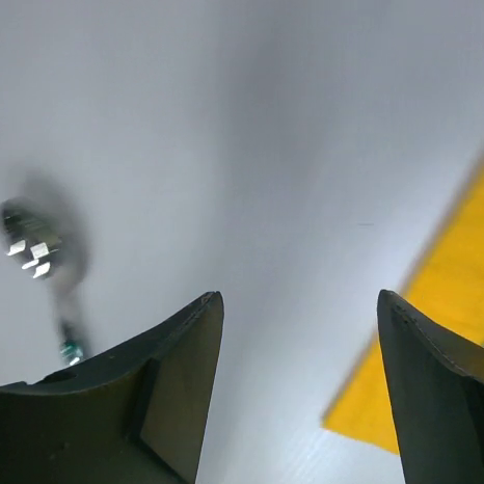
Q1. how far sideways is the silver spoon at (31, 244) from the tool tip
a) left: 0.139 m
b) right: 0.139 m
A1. a)

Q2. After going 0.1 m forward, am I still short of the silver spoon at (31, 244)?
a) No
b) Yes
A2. a)

